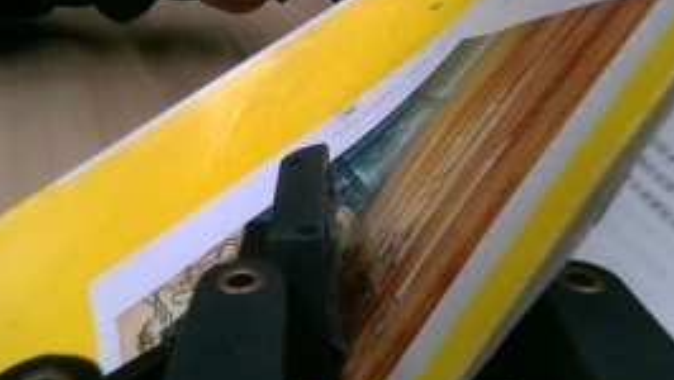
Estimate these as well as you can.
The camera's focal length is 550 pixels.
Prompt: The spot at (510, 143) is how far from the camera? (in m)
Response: about 0.070 m

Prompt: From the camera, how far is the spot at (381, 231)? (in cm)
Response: about 8.8 cm

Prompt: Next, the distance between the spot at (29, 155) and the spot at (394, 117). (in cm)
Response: about 21.4 cm

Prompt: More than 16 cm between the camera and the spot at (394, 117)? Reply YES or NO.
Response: NO

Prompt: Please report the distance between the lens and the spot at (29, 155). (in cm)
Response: about 26.0 cm

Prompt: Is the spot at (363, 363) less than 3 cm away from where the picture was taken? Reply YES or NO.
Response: NO

